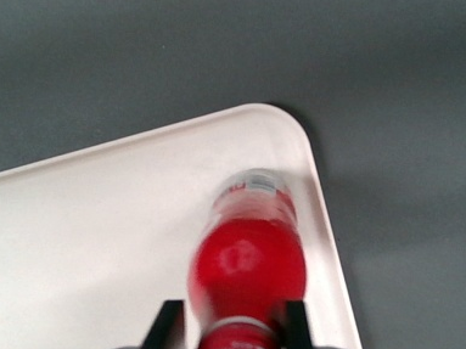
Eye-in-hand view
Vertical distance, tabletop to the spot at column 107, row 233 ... 0.0 cm.
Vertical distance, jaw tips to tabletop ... 15.2 cm.
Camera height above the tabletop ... 29.9 cm.
